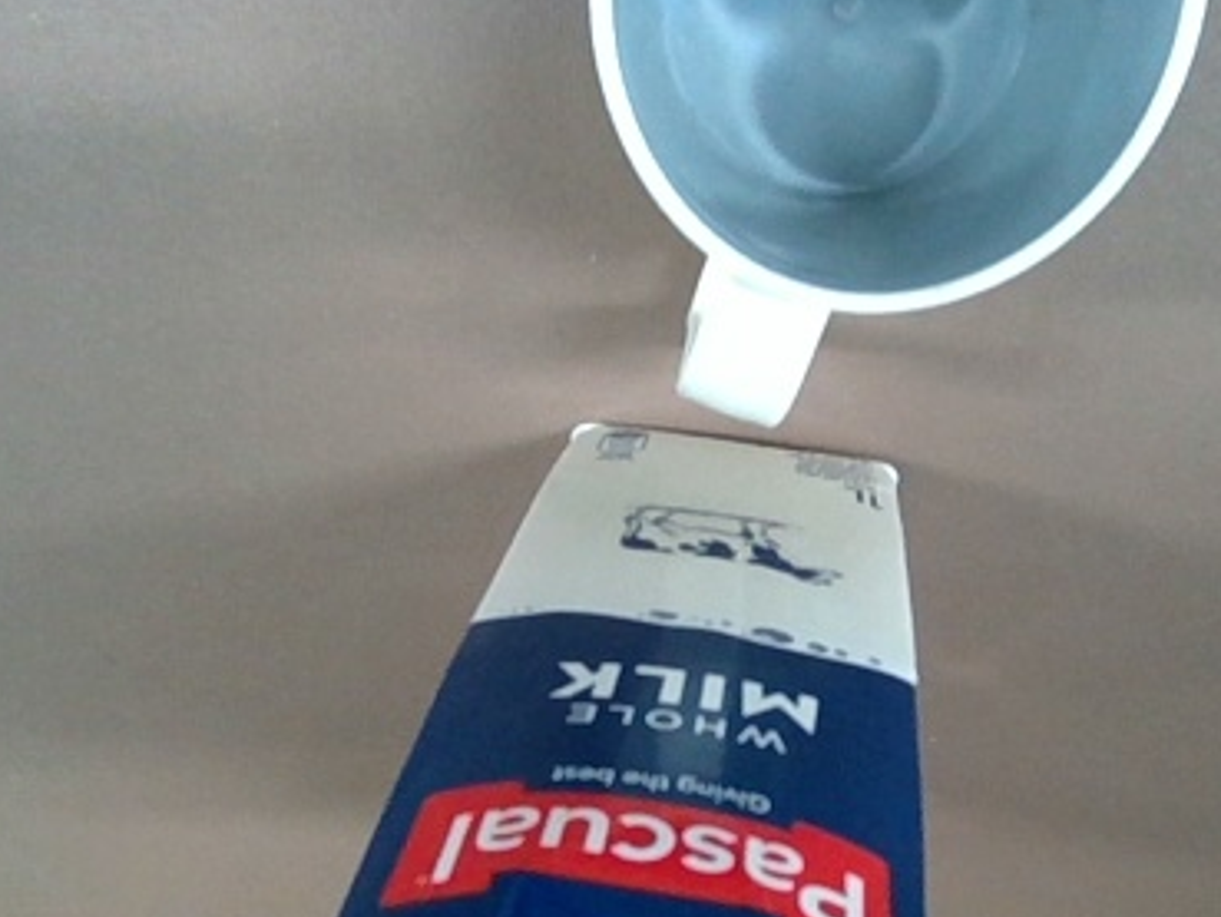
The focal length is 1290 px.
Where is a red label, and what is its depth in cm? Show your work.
Location: (812, 878)
Opposite edges: (411, 837), (889, 906)
Span in pixels = sqrt((889 - 411)^2 + (906 - 837)^2) = 483 px
Real span: about 5.3 cm
Distance = focal length * real span / span in pixels = 1290 * 5.3 / 483 = 14.2 cm
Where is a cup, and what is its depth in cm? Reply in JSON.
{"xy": [891, 51], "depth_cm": 24.8}
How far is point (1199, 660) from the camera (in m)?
0.310
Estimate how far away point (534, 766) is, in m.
0.150
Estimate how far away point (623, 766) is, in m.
0.150
